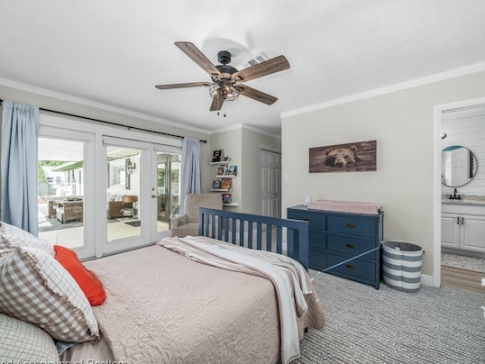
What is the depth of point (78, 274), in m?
1.164
